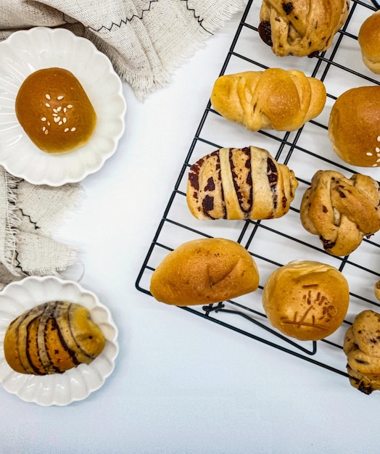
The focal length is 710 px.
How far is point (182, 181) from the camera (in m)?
0.707
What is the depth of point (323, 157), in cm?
69.5
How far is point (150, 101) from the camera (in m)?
0.704
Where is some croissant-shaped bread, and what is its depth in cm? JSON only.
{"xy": [269, 98], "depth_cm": 63.3}
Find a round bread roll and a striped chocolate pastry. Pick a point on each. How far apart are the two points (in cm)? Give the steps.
Round bread roll: at (204, 273), depth ≈ 63.9 cm
Striped chocolate pastry: at (240, 186), depth ≈ 63.8 cm
Offset in the image plane ≈ 8.4 cm
Depth offset = 63.9 − 63.8 = 0.1 cm
Straight-line distance = √(offset in the image plane² + depth offset²) = √(8.4² + 0.1²) = 8.4 cm
